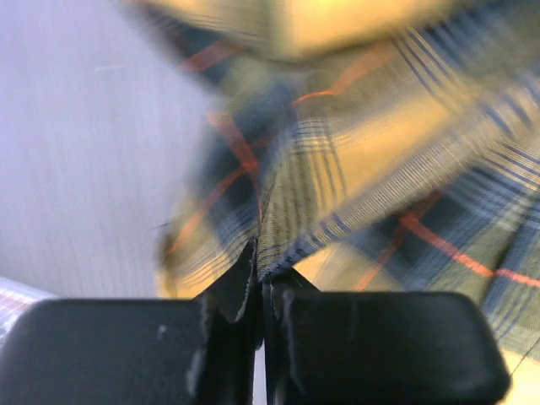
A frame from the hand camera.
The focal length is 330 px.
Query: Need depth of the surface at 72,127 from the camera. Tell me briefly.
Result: Roughly 26.2 cm from the viewpoint.
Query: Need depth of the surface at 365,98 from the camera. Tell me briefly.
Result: Roughly 16.1 cm from the viewpoint.
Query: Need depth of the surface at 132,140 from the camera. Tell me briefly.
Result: Roughly 24.4 cm from the viewpoint.
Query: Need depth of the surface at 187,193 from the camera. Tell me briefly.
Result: Roughly 23.2 cm from the viewpoint.
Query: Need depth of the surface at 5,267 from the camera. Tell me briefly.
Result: Roughly 37.3 cm from the viewpoint.
